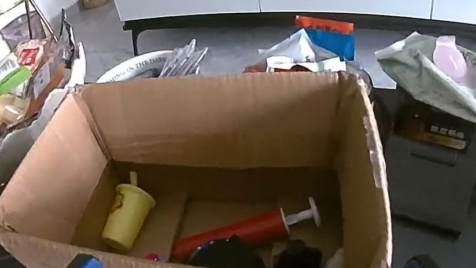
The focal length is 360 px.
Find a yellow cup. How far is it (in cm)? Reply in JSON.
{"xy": [133, 205], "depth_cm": 31.7}
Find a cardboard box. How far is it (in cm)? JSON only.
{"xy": [227, 150], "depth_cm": 27.3}
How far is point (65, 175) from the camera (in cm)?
25.6
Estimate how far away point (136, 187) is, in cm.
32.1
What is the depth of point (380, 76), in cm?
121.5
